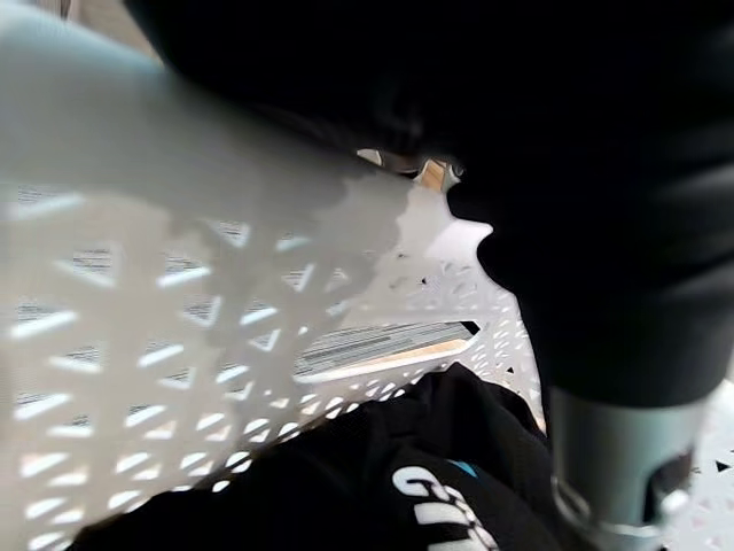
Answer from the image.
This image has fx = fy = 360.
Which is the more distant of point (118,74) and point (400,141)? Answer: point (400,141)
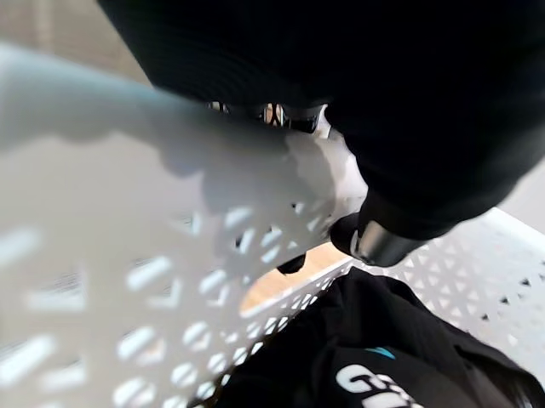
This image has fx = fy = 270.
Which is the more distant of point (479,208) and point (523,37)? Answer: point (479,208)
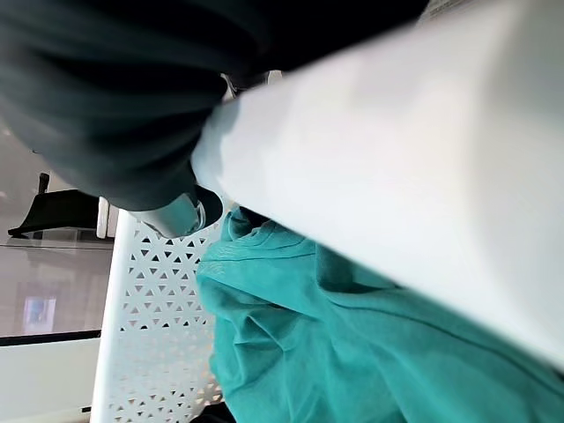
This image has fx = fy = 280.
Which is the more distant of point (297,192) and point (397,296)? Answer: point (397,296)
